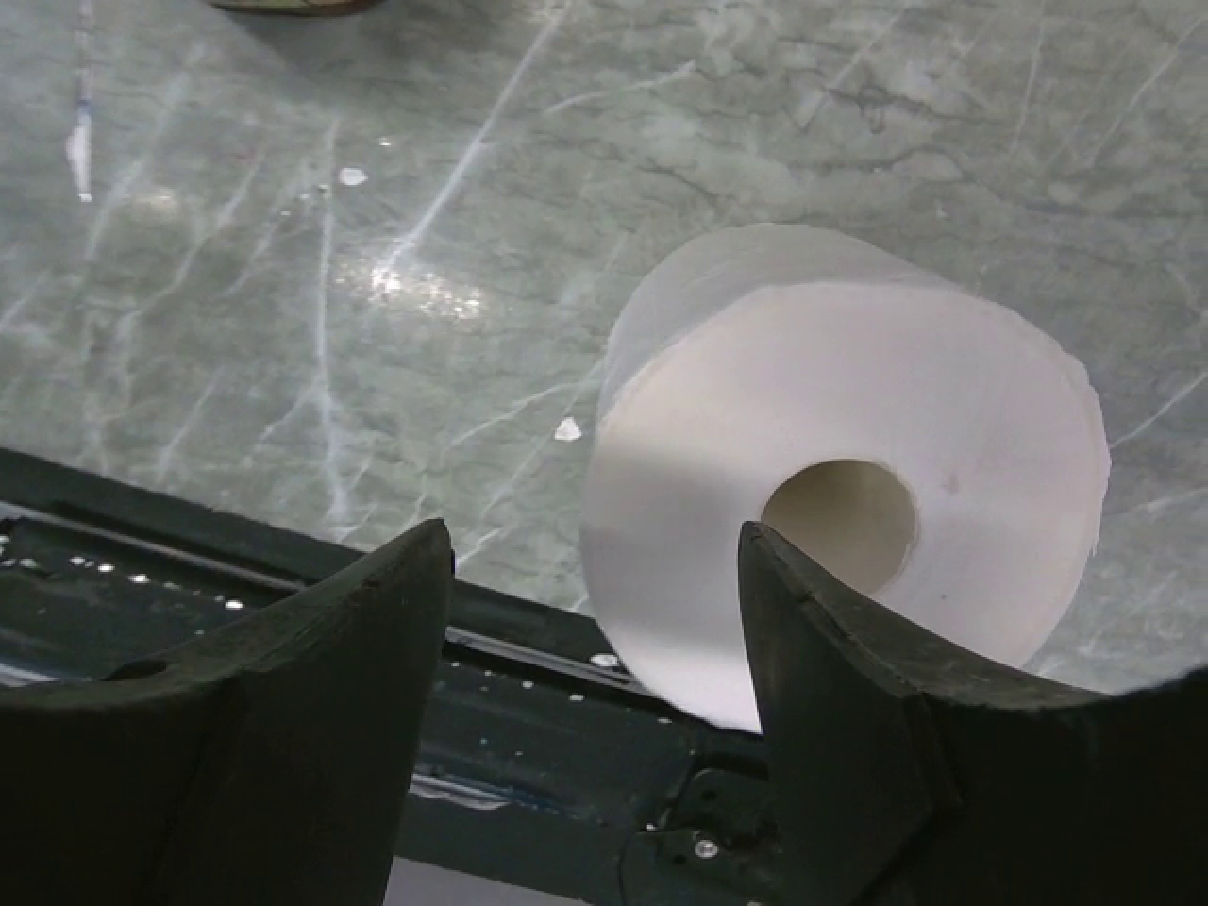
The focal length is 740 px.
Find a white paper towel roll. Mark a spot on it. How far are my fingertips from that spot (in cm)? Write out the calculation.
Where the fingertips would meet: at (591, 541), depth: about 14.9 cm
White paper towel roll: at (803, 385), depth: about 14.4 cm
Forward = object depth - fingertip depth = 14.4 - 14.9 = -0.5 cm
Right of the fingertips: about 4.1 cm
Down from the fingertips: about -3.1 cm
Straight-line distance = sqrt(forward^2 + right^2 + down^2) = sqrt((-0.5)^2 + 4.1^2 + (-3.1)^2) = 5.2 cm
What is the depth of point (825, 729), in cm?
8.5
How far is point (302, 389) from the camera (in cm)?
25.9
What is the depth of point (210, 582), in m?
0.294
